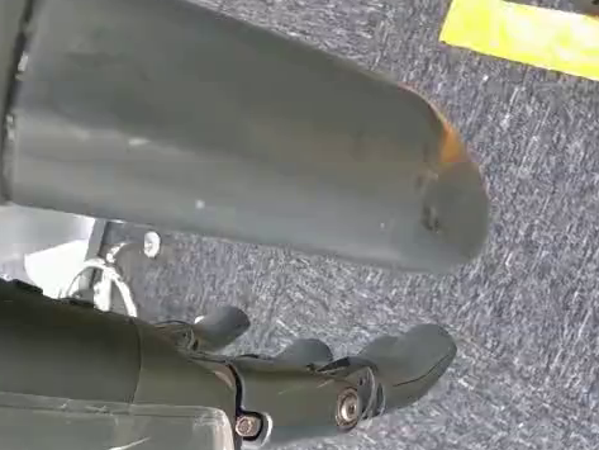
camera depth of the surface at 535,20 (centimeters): 59
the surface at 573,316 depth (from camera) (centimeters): 57
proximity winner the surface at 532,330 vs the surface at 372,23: surface at 532,330
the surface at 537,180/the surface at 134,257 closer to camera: surface at 537,180
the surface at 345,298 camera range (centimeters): 75
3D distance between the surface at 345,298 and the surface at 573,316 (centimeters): 29
